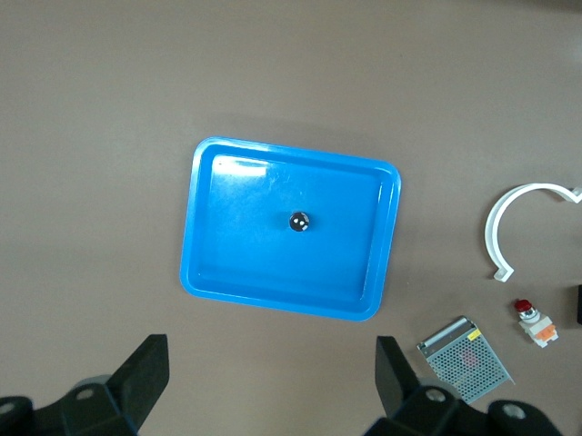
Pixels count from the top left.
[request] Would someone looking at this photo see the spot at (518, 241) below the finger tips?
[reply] No.
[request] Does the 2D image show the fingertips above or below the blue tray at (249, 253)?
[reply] The fingertips appear below the blue tray at (249, 253) in the 2D image.
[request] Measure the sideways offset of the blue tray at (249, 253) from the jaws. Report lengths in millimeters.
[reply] Roughly 66mm to the left.
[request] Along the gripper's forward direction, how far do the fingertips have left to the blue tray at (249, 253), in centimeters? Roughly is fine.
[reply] 44cm from the fingertips.
